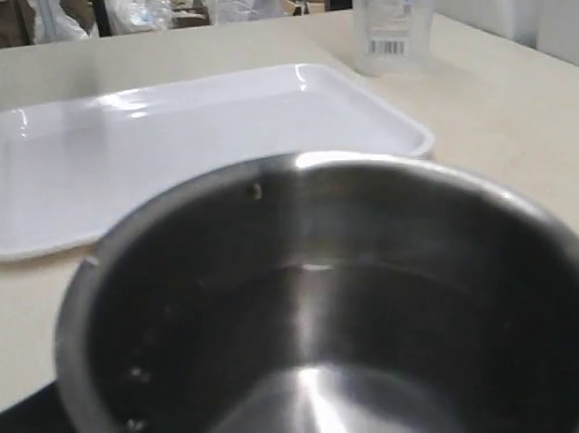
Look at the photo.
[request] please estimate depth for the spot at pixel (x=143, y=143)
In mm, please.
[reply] about 387mm
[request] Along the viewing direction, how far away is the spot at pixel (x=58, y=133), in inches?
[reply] about 15.9in
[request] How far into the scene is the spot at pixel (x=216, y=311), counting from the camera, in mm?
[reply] about 114mm
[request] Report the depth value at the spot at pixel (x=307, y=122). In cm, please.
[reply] about 40.6cm
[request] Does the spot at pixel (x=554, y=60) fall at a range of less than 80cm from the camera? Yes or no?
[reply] yes
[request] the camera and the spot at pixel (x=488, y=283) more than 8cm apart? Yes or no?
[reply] yes
